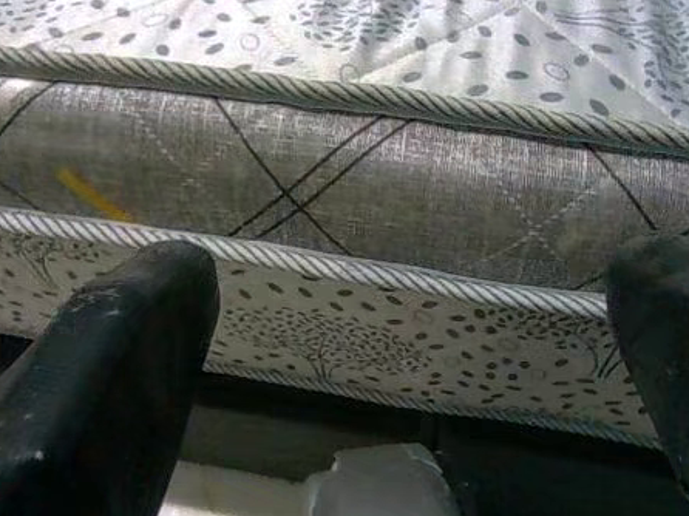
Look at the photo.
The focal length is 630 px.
At what distance from the camera does point (254,183) appear, in cm?
approximately 25.6 cm
How far from point (632,286) is point (85,210), in cm?
approximately 25.4 cm
distance from camera to point (85,210), in cm?
approximately 28.7 cm
Has point (285,195) got more than 13 cm of space between it and the camera? (yes/no)
yes
Quick one: point (20,73) or point (10,334), which is farther out from the camera?
point (10,334)
I'd like to know the distance between point (20,73) and point (303,349). Give it in cm.
approximately 19.2 cm
